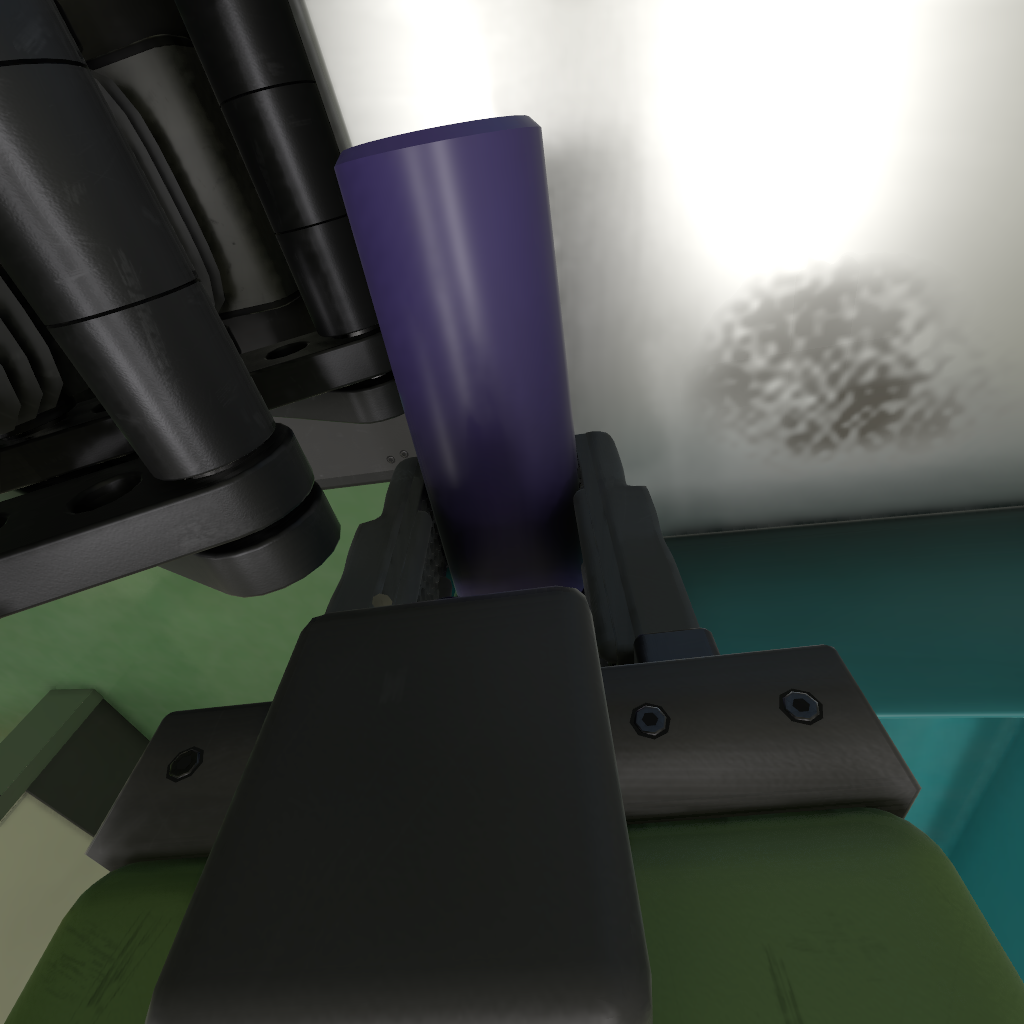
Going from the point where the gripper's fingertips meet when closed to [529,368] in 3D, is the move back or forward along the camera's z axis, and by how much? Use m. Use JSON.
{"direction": "back", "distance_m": 0.048}

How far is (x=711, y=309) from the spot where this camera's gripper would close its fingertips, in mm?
107

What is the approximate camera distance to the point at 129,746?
142.8cm

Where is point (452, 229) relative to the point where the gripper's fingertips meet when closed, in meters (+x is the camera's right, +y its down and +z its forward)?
(-0.009, -0.041, -0.065)

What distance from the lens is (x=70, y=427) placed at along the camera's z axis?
271mm

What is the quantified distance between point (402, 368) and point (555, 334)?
1.30 inches

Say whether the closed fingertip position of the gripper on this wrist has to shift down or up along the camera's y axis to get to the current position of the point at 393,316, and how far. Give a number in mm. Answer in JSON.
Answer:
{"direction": "up", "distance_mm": 31}

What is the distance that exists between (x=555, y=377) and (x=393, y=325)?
0.115 ft

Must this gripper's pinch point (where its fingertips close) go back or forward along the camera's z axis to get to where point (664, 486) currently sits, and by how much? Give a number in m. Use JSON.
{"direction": "forward", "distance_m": 0.088}

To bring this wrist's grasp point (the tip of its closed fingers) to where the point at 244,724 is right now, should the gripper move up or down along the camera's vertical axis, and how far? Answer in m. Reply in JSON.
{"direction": "down", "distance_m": 0.037}

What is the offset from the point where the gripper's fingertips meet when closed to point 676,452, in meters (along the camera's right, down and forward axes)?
(0.073, -0.018, 0.076)

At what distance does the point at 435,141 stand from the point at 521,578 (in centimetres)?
9.2

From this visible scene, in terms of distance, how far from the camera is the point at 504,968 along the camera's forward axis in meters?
0.031

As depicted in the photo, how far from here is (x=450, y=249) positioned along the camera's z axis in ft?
0.310

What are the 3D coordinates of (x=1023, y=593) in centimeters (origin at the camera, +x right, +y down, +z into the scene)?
(18.2, 2.9, 19.1)

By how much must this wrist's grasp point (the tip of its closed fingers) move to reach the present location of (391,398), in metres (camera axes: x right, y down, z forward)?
(-0.068, -0.057, 0.146)

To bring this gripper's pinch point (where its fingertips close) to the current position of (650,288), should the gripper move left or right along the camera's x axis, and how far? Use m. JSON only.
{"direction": "right", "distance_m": 0.051}

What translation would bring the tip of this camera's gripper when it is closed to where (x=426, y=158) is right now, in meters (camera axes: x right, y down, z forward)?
(-0.013, -0.050, -0.071)

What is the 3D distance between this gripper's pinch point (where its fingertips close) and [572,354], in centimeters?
8.3

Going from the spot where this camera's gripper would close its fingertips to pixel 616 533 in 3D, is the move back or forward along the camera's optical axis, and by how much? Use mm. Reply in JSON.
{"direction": "back", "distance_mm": 48}
